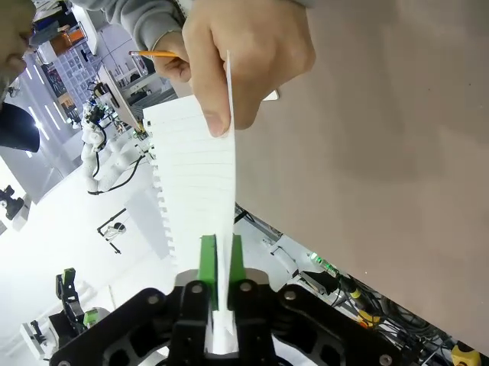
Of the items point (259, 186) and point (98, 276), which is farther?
point (98, 276)

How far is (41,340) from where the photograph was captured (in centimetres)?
35.2

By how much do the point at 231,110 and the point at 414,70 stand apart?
150mm

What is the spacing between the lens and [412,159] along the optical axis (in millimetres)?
225

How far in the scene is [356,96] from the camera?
0.239 metres

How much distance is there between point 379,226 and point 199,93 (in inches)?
11.40

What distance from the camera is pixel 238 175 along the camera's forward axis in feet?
2.176

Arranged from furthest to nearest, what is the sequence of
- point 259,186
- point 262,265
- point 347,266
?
point 262,265 → point 259,186 → point 347,266

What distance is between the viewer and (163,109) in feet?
0.621

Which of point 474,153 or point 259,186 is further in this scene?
point 259,186

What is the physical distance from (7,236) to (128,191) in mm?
1707

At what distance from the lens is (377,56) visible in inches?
7.51

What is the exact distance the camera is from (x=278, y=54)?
0.132 meters

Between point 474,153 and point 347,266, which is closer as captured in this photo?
point 474,153

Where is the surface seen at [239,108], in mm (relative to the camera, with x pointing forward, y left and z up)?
(146, 3, 44)

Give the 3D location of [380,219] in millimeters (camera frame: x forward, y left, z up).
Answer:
(320, -170, -39)

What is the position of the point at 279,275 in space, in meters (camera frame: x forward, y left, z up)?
(0.730, -0.097, -0.236)

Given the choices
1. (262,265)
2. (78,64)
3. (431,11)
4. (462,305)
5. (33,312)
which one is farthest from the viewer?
(78,64)

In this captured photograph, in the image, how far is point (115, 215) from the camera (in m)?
2.508

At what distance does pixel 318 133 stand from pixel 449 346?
707 millimetres

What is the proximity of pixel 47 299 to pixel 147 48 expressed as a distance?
10.457ft

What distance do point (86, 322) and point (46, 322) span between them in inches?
5.00

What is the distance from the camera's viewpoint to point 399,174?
25.1cm
